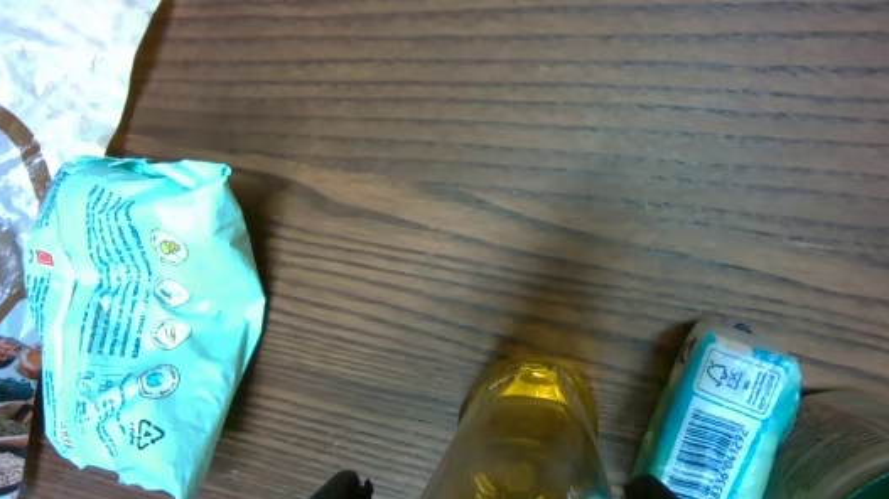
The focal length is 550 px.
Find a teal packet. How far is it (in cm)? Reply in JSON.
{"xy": [144, 287], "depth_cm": 18.1}
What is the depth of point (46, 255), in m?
0.175
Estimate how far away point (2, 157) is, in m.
0.186
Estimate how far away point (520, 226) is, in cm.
18.5
